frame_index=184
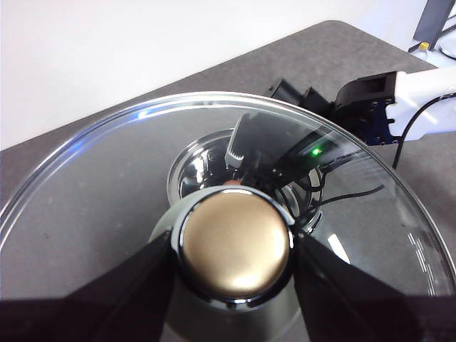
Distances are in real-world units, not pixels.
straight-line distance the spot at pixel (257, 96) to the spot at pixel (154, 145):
71 millimeters
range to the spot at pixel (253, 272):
101 millimeters
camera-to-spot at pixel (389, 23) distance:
1339 millimeters
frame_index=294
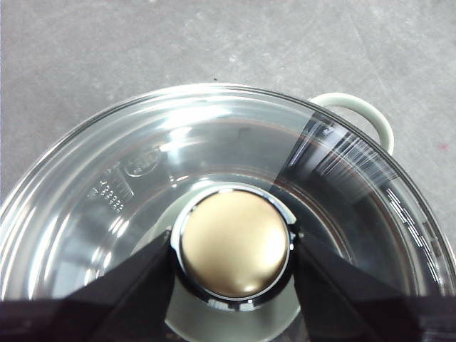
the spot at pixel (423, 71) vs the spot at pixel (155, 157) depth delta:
223 millimeters
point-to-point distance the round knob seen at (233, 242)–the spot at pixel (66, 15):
464 millimeters
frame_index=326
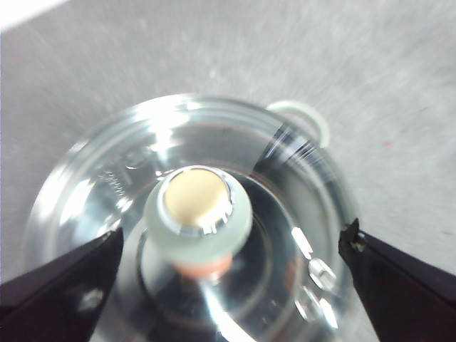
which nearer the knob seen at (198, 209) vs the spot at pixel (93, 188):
the knob seen at (198, 209)
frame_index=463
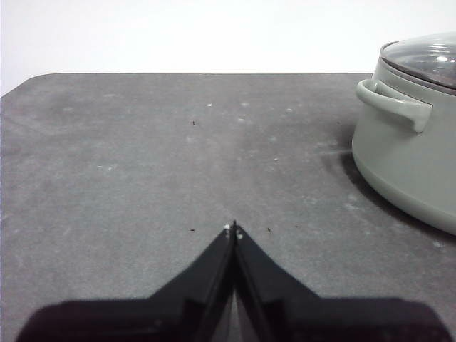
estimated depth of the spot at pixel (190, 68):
751 millimeters
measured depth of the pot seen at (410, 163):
292 millimeters
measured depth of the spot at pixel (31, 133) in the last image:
470 millimeters
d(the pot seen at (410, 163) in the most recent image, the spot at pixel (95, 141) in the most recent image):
389 millimeters
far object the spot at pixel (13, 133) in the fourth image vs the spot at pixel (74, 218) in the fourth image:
the spot at pixel (13, 133) in the fourth image
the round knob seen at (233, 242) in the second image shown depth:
104 millimeters
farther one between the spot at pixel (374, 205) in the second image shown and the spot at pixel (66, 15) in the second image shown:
the spot at pixel (66, 15) in the second image shown
